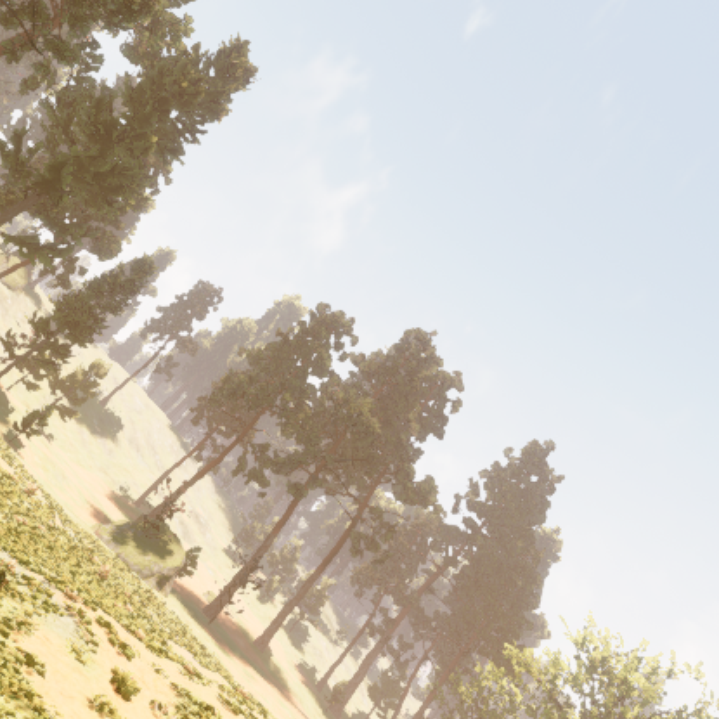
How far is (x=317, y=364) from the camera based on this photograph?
56.2m

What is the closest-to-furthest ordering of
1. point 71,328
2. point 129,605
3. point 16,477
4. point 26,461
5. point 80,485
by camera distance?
point 129,605 < point 16,477 < point 26,461 < point 71,328 < point 80,485

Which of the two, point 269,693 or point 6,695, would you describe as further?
point 269,693

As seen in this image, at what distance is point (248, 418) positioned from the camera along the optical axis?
66.4 meters

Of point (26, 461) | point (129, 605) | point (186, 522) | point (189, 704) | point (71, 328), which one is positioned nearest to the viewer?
point (189, 704)

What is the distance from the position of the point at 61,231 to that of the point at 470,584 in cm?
6000

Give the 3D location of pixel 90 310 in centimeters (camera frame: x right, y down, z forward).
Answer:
(-2156, -400, 4187)

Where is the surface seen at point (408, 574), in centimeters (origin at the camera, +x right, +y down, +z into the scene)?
(546, 2653, 7355)

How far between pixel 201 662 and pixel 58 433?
44.8 metres

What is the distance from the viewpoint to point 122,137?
125 ft

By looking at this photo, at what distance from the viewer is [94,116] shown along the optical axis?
3567 cm

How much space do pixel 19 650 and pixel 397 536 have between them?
220 ft

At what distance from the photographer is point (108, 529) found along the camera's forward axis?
38161 millimetres

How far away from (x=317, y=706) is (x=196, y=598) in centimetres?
1943

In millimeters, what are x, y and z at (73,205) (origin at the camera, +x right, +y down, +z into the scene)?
(-22861, -12371, 40920)

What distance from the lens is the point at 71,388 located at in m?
52.9

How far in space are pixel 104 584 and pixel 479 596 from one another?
5554 centimetres

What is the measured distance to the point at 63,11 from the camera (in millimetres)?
30191

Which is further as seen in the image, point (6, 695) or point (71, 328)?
point (71, 328)

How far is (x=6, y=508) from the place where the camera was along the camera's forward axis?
772 inches

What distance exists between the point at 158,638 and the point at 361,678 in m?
54.3

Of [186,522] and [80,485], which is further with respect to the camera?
[186,522]

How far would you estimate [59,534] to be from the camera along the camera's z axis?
24434mm
